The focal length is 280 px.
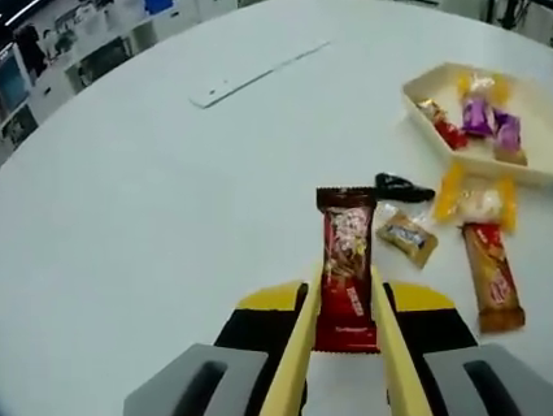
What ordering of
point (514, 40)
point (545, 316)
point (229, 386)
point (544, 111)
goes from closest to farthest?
1. point (229, 386)
2. point (545, 316)
3. point (544, 111)
4. point (514, 40)

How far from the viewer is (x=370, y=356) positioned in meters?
0.14

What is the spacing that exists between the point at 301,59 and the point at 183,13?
1996mm

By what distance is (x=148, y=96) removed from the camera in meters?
0.45

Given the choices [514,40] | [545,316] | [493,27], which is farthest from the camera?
[493,27]

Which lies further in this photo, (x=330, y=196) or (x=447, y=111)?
(x=447, y=111)

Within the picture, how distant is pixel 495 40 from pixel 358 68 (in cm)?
39.6

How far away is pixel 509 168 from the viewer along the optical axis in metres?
0.16

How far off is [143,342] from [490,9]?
78.70 inches

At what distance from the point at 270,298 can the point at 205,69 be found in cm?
49.1

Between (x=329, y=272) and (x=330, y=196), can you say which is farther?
(x=330, y=196)

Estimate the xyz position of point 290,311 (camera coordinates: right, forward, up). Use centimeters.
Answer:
(0.3, 8.8, -3.5)

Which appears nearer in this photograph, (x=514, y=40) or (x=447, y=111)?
(x=447, y=111)

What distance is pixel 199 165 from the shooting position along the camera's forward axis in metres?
0.29

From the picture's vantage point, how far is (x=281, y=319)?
0.277 feet

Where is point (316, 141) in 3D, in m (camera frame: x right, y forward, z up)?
(0.040, 0.273, 0.068)

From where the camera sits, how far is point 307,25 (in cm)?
54.9

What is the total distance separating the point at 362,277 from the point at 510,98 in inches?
13.18

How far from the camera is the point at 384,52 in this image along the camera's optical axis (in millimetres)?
387

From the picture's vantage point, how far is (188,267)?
215 millimetres

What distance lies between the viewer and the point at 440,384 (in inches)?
1.80

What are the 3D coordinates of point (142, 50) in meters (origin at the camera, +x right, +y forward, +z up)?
(-1.464, 2.206, 1.465)

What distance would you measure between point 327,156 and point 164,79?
0.42 metres
